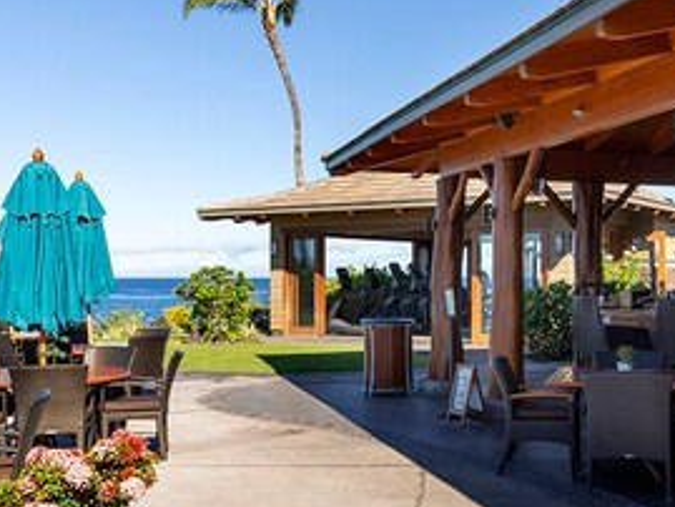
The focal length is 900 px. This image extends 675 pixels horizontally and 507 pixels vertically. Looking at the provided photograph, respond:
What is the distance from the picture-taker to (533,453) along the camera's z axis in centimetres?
729

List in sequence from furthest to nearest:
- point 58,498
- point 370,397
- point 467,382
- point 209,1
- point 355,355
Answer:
point 209,1 → point 355,355 → point 370,397 → point 467,382 → point 58,498

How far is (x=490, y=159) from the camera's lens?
31.9 ft

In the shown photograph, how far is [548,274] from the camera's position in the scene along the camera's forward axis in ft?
59.2

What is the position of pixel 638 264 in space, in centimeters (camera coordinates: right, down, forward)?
(574, 21, 1672)

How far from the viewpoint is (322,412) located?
32.0 ft

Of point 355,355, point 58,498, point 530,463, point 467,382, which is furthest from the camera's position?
point 355,355

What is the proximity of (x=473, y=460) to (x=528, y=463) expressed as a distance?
450 mm

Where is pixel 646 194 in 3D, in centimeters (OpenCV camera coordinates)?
(669, -128, 1900)

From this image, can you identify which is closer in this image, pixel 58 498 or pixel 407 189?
pixel 58 498

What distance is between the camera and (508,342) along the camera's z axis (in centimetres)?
922

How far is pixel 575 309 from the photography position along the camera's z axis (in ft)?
33.3

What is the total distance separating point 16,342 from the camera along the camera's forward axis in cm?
1045

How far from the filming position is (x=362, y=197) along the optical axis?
18.7 metres

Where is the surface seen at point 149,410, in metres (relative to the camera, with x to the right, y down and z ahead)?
(-1.49, 1.26, 7.49)

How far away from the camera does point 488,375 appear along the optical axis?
9.85 meters

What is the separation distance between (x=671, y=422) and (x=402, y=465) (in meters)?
2.18

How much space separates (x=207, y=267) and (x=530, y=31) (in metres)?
14.4

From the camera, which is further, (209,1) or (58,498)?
(209,1)

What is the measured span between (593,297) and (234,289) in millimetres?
10391

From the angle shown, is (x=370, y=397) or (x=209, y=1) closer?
(x=370, y=397)

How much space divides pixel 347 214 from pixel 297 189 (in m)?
2.79

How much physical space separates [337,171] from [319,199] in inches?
303
